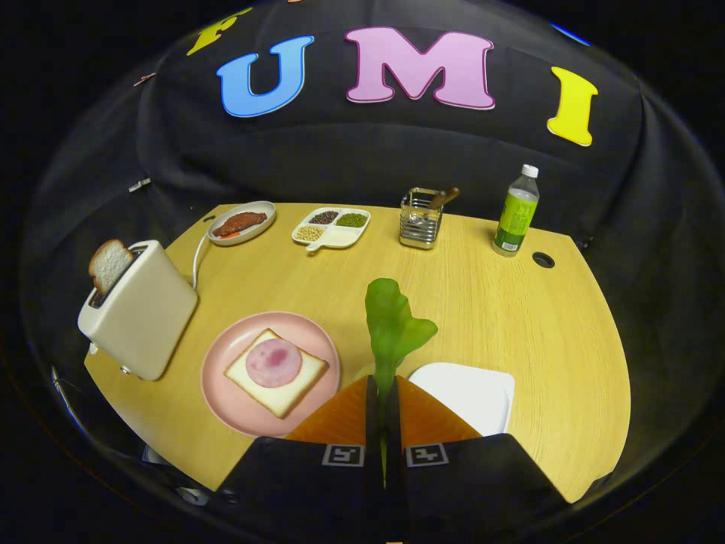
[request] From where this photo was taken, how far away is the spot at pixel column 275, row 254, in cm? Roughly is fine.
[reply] 52 cm
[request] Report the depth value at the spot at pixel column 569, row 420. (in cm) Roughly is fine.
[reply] 18 cm
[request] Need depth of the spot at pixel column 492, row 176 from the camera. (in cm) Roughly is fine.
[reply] 56 cm
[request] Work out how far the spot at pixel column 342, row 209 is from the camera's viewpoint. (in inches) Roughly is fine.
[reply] 25 in
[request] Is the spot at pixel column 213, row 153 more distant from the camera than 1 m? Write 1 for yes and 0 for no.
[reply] 0
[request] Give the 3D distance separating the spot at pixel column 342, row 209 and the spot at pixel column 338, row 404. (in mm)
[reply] 581 mm
